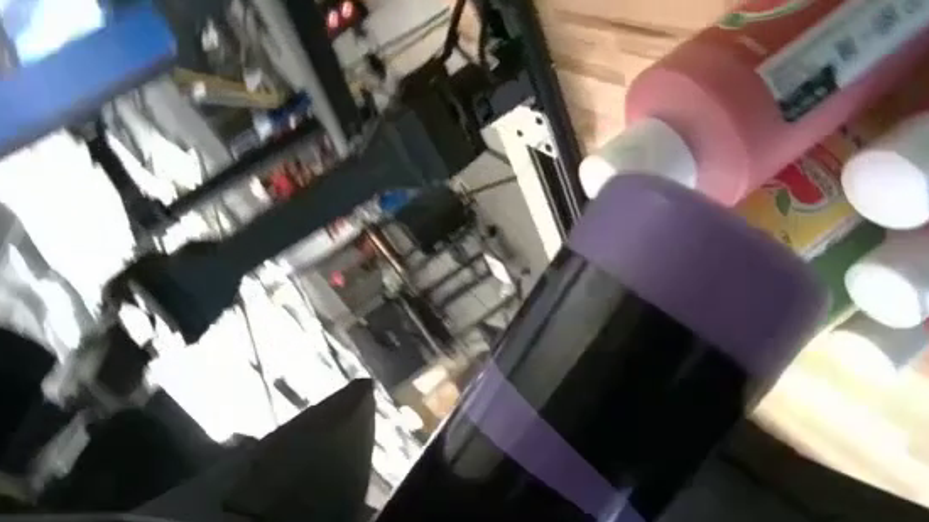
Q1. If this photo were converted to a disparity image with closer points shown lighter, which would be darker, the purple paint bottle at (x=619, y=406) or the pink-red bottle at (x=754, y=85)?
A1. The pink-red bottle.

Q2. Rotating the picture 90 degrees counterclockwise, which would sit farther right, the purple paint bottle at (x=619, y=406) or the pink-red bottle at (x=754, y=85)?
A2. The purple paint bottle.

Q3. From the point of view of a person staring straight into this camera, is the pink-red bottle at (x=754, y=85) toward their right or left?
A3. Left.

